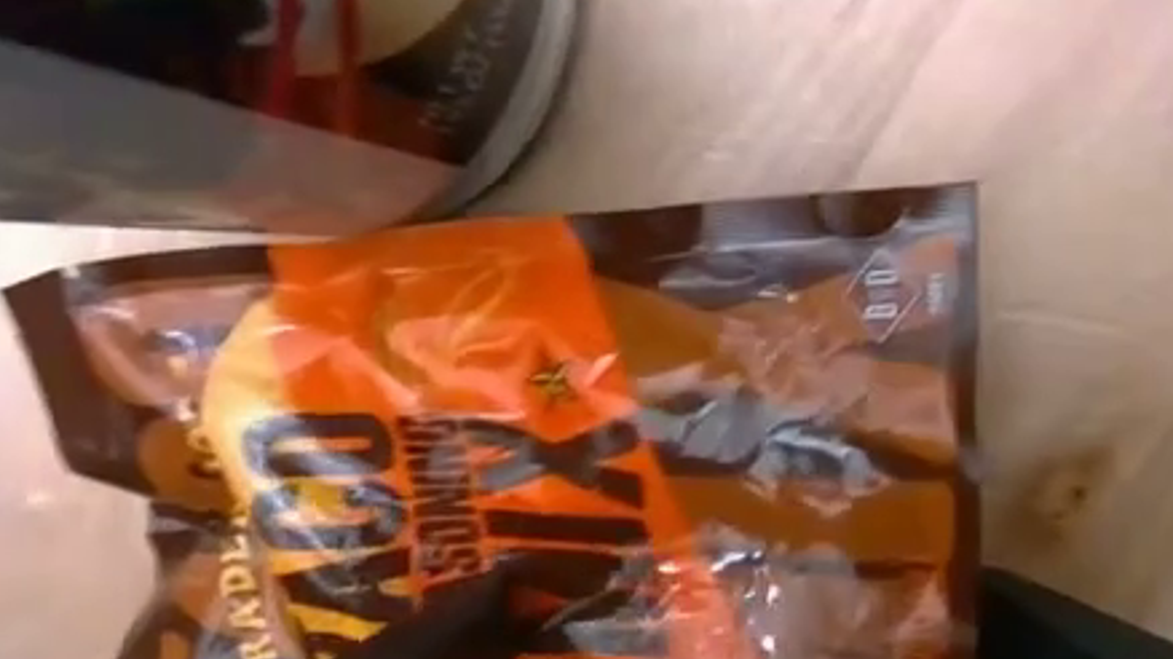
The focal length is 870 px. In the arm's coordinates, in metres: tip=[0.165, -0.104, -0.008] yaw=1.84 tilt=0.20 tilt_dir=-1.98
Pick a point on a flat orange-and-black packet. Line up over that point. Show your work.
Flat orange-and-black packet: at (558, 480)
Going straight down, the gripper lands at: (724, 612)
Gap right in the picture ≈ -0.019 m
Gap up in the picture ≈ 0.019 m
Picture right, in the arm's axes = (cos(yaw), sin(yaw)) = (cos(1.84), sin(1.84)) = (-0.266, 0.964)
Picture up, in the arm's axes = (-sin(yaw), cos(yaw)) = (-0.964, -0.266)
Move = gap right × picture right + gap up × picture up = -0.019 × (-0.266, 0.964) + 0.019 × (-0.964, -0.266) = (-0.013, -0.023) m
Target = tip + move = (0.165, -0.104) + (-0.013, -0.023) = (0.152, -0.127) m
Length of the move = √((-0.013)² + (-0.023)²) = 0.026 m
Already lined up (within 0.02 m)? 0.026 ≥ 0.02, so no
